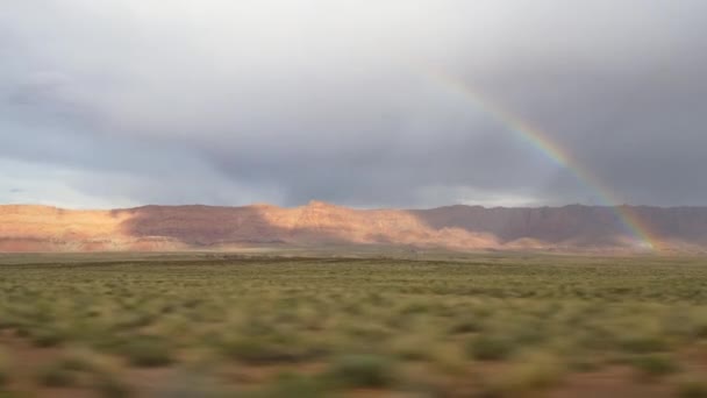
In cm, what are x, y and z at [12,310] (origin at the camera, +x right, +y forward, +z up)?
(-809, 1455, -263)

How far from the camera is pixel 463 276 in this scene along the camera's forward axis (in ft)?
142

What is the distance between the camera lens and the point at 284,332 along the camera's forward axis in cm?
1042

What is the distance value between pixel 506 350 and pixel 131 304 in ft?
37.4

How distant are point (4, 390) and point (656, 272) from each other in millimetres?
58171

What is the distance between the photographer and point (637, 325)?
11.0m

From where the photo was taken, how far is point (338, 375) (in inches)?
273

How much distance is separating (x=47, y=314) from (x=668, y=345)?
1244 cm

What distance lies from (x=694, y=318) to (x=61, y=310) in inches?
546

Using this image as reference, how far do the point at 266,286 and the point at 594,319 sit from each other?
1747 centimetres

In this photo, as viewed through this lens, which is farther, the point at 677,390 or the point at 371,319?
the point at 371,319

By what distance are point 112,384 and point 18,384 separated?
124cm

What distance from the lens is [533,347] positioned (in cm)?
873

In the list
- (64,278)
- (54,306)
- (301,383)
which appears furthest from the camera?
(64,278)

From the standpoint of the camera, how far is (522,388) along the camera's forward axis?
248 inches

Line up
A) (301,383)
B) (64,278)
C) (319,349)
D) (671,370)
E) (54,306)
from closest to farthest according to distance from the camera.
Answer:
(301,383) < (671,370) < (319,349) < (54,306) < (64,278)

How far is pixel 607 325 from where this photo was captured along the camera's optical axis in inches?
446

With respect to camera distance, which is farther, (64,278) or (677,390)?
(64,278)

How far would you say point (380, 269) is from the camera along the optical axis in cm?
5619

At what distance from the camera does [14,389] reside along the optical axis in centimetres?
657

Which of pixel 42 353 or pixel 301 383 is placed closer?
pixel 301 383

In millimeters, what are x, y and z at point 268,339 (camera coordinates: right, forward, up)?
(-1340, 9617, -2197)

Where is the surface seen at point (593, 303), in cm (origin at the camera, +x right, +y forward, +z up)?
(690, 1762, -299)
